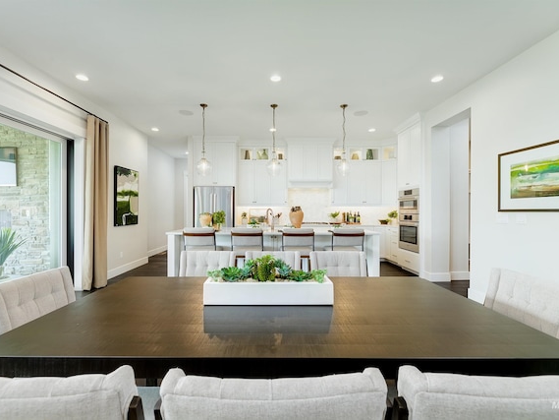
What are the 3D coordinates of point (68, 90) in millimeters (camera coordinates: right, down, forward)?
(-2941, -1666, 3896)

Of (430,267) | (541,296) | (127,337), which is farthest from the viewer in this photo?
(430,267)

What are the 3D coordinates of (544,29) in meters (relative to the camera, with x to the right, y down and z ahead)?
(2.49, -1.70, 2.75)

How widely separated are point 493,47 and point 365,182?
13.2ft

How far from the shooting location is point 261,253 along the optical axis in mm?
2311

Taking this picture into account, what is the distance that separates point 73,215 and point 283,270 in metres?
4.15

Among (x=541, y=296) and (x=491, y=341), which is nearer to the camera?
(x=491, y=341)

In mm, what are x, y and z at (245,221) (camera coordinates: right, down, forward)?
(-838, 284, 6863)

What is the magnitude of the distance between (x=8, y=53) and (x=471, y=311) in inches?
183

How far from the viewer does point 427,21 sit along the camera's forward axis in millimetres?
2558

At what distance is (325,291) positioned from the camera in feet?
4.80

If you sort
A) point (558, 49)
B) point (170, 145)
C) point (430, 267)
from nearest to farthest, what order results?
1. point (558, 49)
2. point (430, 267)
3. point (170, 145)

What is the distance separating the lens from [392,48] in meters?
3.00

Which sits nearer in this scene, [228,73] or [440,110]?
[228,73]

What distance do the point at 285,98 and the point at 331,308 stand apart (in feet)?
11.8

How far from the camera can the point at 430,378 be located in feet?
1.85

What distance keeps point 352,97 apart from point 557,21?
2.18 meters

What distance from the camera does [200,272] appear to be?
238 cm

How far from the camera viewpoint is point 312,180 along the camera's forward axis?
6735 millimetres

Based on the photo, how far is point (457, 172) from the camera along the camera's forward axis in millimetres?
5134

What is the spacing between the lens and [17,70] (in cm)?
308

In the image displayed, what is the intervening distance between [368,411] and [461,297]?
1377mm
